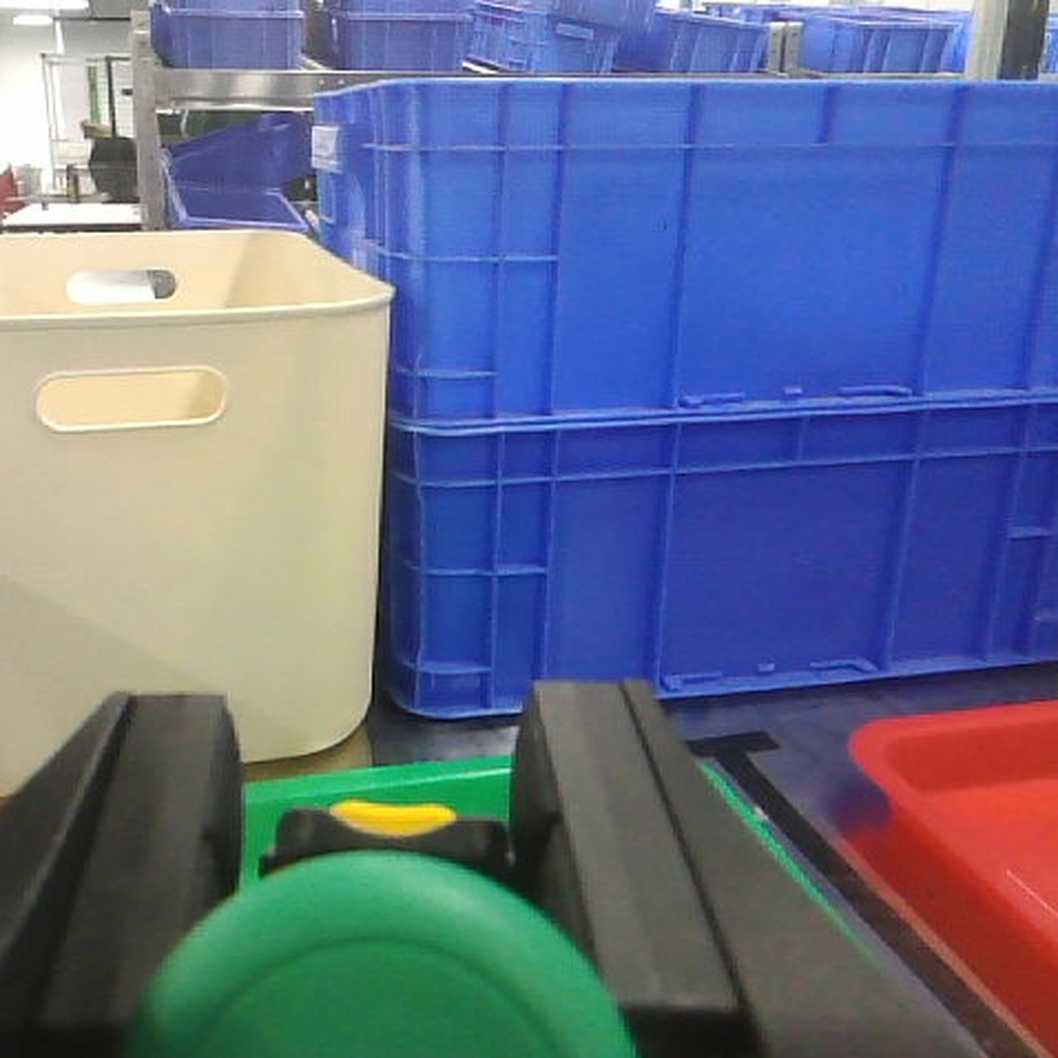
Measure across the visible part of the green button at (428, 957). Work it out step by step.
True span ~ 2.8 cm
Edge pixels: (169, 957), (581, 957)
Span in pixels = 581 - 169 = 412 px
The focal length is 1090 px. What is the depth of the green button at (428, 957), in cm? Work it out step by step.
Depth = focal length * true span / span in pixels = 1090 * 2.8 / 412 = 7.4 cm
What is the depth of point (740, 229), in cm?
52.9
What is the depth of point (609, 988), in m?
0.073
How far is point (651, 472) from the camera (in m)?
0.554
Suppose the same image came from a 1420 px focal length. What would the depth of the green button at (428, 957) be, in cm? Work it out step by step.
Depth = focal length * true span / span in pixels = 1420 * 2.8 / 412 = 9.7 cm
